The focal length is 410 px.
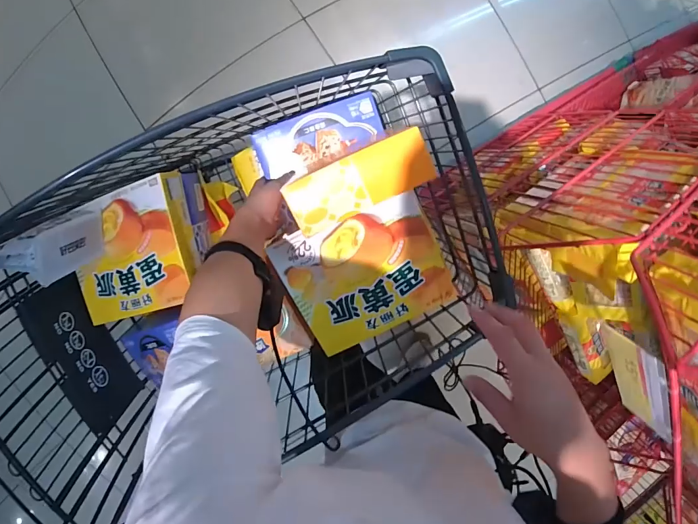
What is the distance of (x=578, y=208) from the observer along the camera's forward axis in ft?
1.771

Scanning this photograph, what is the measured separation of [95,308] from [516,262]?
37.25 inches

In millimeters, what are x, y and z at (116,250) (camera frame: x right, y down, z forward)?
(-391, -24, 595)

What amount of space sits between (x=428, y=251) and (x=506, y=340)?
27.5 cm

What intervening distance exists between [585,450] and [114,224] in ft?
2.300

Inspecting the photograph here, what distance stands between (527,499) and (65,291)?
29.57 inches

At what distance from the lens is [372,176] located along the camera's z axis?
0.475 metres

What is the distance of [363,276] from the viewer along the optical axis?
2.033 ft

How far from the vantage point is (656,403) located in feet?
0.952

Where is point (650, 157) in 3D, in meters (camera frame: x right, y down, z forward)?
(0.505, -0.189, 0.531)

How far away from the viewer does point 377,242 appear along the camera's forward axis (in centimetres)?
60.2

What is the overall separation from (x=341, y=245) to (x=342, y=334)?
0.483 feet

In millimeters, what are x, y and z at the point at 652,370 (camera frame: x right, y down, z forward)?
(269, 96, 277)

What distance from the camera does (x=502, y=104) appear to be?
4.141 ft

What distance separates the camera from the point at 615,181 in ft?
1.752

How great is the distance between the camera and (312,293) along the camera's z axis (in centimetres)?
61.8

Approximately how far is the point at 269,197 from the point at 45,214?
1.236ft

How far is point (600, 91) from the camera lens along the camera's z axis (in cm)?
109.4
